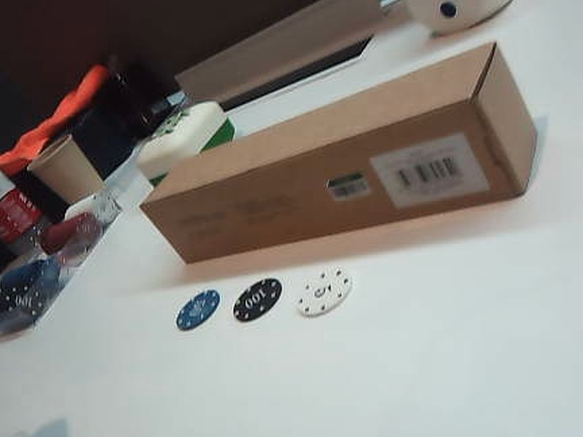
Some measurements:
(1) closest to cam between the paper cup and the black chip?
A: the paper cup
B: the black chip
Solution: B: the black chip
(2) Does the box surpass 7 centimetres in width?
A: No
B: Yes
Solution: B: Yes
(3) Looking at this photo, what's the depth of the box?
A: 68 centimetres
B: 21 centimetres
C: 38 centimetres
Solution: C: 38 centimetres
